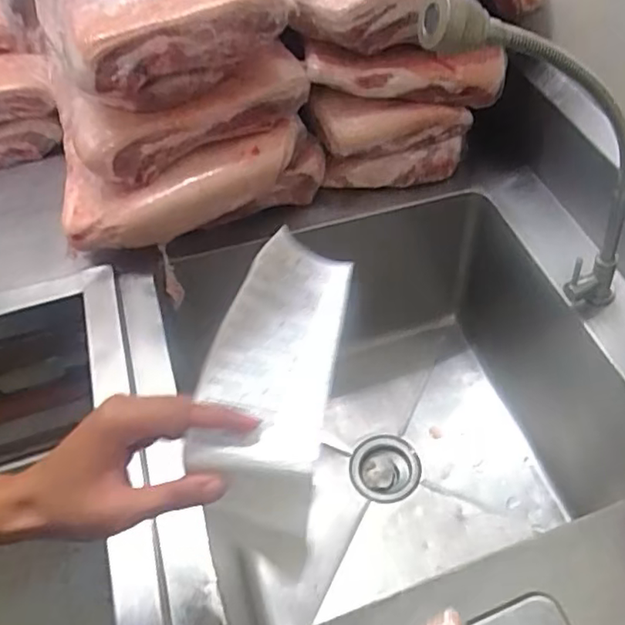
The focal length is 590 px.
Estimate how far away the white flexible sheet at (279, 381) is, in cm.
42.4
